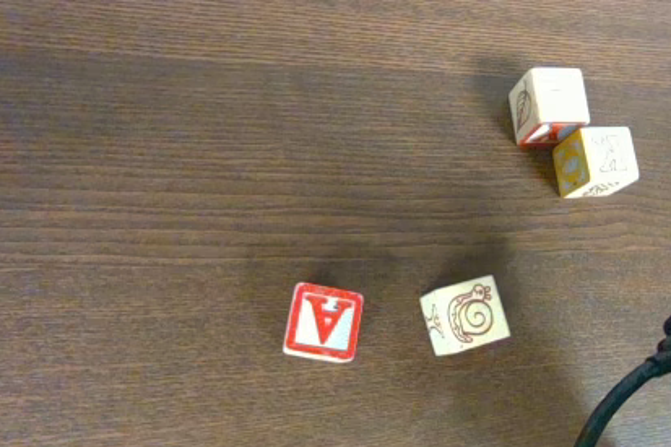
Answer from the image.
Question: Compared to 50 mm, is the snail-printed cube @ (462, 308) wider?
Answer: No.

